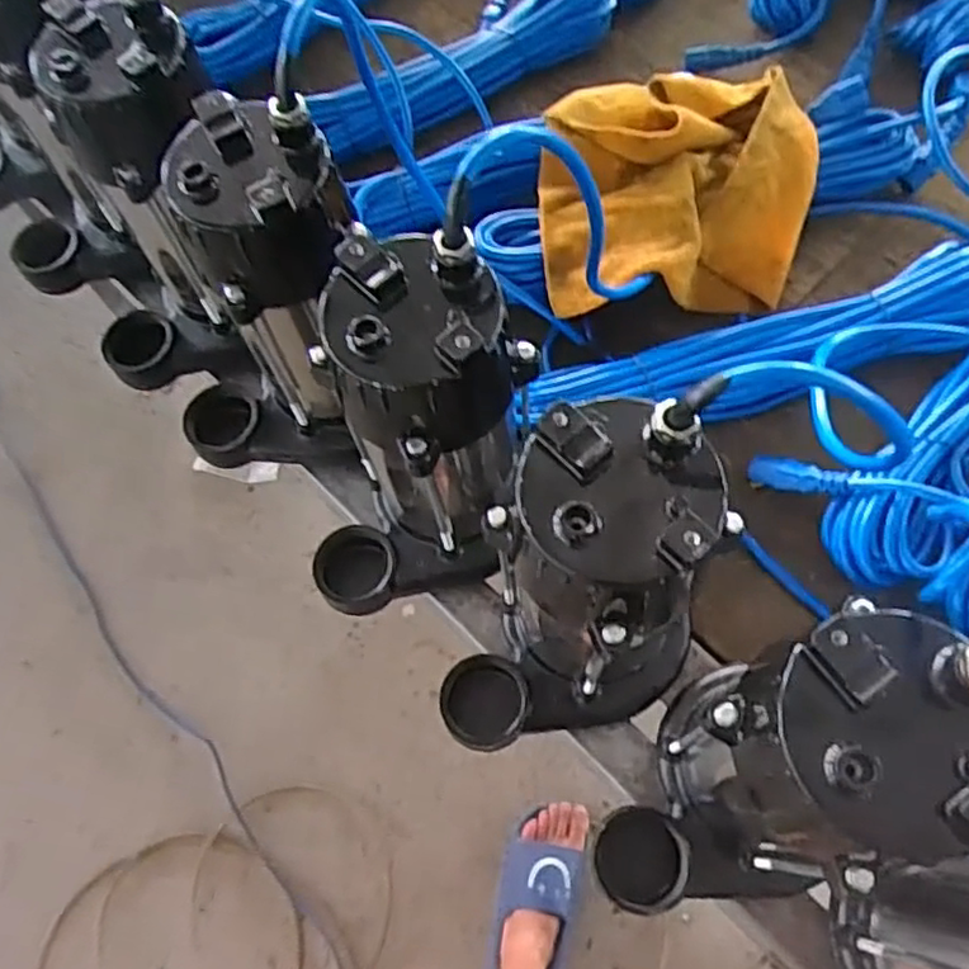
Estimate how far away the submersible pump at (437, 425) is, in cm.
45.5
